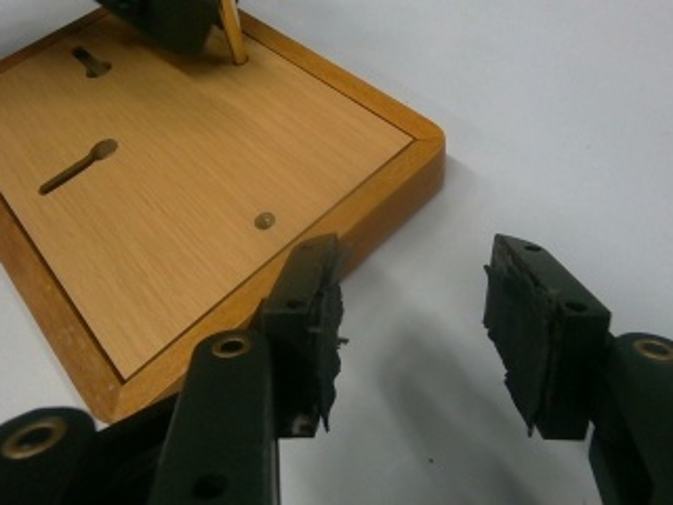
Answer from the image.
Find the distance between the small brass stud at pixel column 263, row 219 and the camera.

About 5.2 inches.

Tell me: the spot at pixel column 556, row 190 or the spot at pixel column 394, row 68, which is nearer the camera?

The spot at pixel column 556, row 190, it seems.

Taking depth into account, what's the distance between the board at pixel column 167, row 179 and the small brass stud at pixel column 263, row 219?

They're about 1.5 inches apart.

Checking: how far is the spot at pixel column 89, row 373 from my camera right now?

The depth is 4.5 inches.

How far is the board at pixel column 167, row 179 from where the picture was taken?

That's 5.7 inches.

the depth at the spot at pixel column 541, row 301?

2.8 inches, roughly.

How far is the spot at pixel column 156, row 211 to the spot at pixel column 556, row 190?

About 4.9 inches apart.

